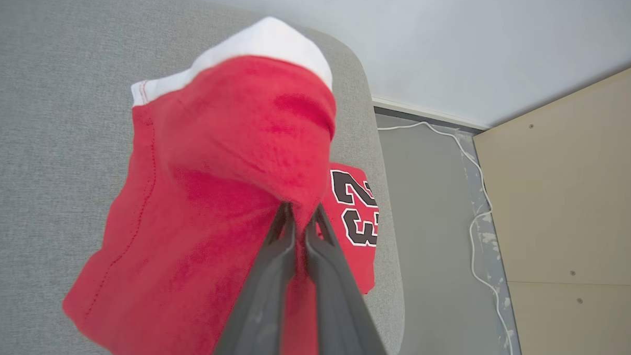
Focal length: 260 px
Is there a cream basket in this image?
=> No
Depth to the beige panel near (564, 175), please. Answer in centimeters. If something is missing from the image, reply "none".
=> Judging by eye, the beige panel near (564, 175) is 66.3 cm from the camera.
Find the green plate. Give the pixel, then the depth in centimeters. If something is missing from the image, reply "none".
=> none
